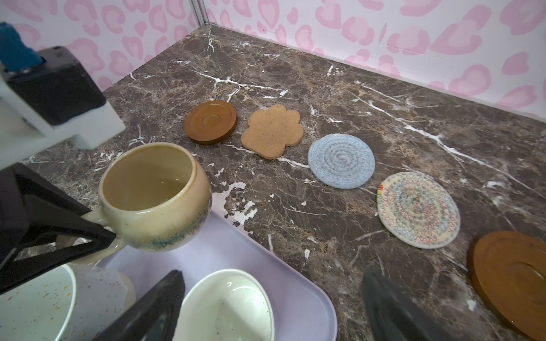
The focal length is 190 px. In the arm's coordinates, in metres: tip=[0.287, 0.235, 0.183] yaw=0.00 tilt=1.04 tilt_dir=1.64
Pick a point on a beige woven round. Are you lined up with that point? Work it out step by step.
Beige woven round: at (418, 209)
Where the gripper would land if it went straight down: (285, 292)
Offset right in the picture ≈ 0.193 m
Offset up in the picture ≈ 0.091 m
Picture right, in the arm's axes = (cos(yaw), sin(yaw)) = (cos(0.00), sin(0.00)) = (1.000, 0.000)
Picture up, in the arm's axes = (-sin(yaw), cos(yaw)) = (0.000, 1.000)
Move = offset right × picture right + offset up × picture up = 0.193 × (1.000, 0.000) + 0.091 × (0.000, 1.000) = (0.193, 0.091) m
New position = tip + move = (0.287, 0.235) + (0.193, 0.091) = (0.480, 0.326) m
Distance to move = √(0.193² + 0.091²) = 0.213 m
Lined up (within 0.02 m)? 0.213 ≥ 0.02, so no
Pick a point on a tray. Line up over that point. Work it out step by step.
Tray: at (236, 245)
Where the gripper would land if it went straight down: (285, 292)
Offset right in the picture ≈ -0.066 m
Offset up in the picture ≈ 0.055 m
Picture right, in the arm's axes = (cos(yaw), sin(yaw)) = (cos(0.00), sin(0.00)) = (1.000, 0.000)
Picture up, in the arm's axes = (-sin(yaw), cos(yaw)) = (0.000, 1.000)
Move = offset right × picture right + offset up × picture up = -0.066 × (1.000, 0.000) + 0.055 × (0.000, 1.000) = (-0.066, 0.055) m
New position = tip + move = (0.287, 0.235) + (-0.066, 0.055) = (0.221, 0.290) m
Distance to move = √((-0.066)² + 0.055²) = 0.086 m
Already lined up (within 0.02 m)? 0.086 ≥ 0.02, so no
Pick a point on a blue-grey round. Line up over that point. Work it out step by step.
Blue-grey round: at (341, 160)
Where the gripper would land if it went straight down: (285, 292)
Offset right in the picture ≈ 0.104 m
Offset up in the picture ≈ 0.176 m
Picture right, in the arm's axes = (cos(yaw), sin(yaw)) = (cos(0.00), sin(0.00)) = (1.000, 0.000)
Picture up, in the arm's axes = (-sin(yaw), cos(yaw)) = (0.000, 1.000)
Move = offset right × picture right + offset up × picture up = 0.104 × (1.000, 0.000) + 0.176 × (0.000, 1.000) = (0.104, 0.176) m
New position = tip + move = (0.287, 0.235) + (0.104, 0.176) = (0.391, 0.411) m
Distance to move = √(0.104² + 0.176²) = 0.204 m
Already lined up (within 0.02 m)? 0.204 ≥ 0.02, so no
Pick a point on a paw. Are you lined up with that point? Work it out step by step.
Paw: at (272, 131)
Where the gripper would land if it went straight down: (285, 292)
Offset right in the picture ≈ -0.012 m
Offset up in the picture ≈ 0.250 m
Picture right, in the arm's axes = (cos(yaw), sin(yaw)) = (cos(0.00), sin(0.00)) = (1.000, 0.000)
Picture up, in the arm's axes = (-sin(yaw), cos(yaw)) = (0.000, 1.000)
Move = offset right × picture right + offset up × picture up = -0.012 × (1.000, 0.000) + 0.250 × (0.000, 1.000) = (-0.012, 0.250) m
New position = tip + move = (0.287, 0.235) + (-0.012, 0.250) = (0.275, 0.485) m
Distance to move = √((-0.012)² + 0.250²) = 0.250 m
Lined up (within 0.02 m)? 0.250 ≥ 0.02, so no
